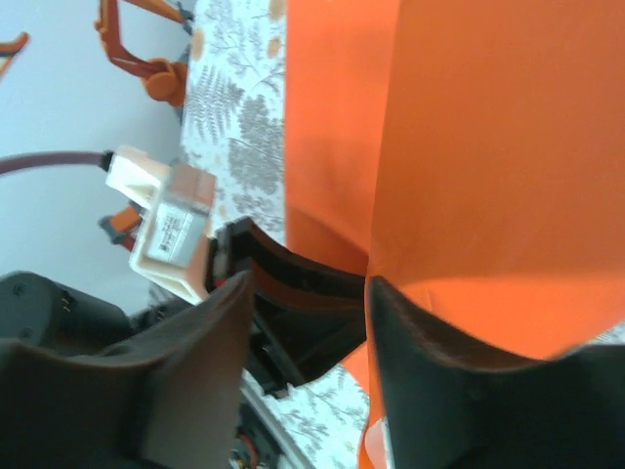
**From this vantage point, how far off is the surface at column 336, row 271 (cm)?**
Approximately 27.7 cm

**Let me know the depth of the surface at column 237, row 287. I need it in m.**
Approximately 0.124 m

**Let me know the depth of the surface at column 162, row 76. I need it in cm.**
Approximately 58.2 cm

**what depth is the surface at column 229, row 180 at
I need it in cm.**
Approximately 47.2 cm

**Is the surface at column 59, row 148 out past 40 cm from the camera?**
Yes

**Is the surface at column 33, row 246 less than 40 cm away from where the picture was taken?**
No

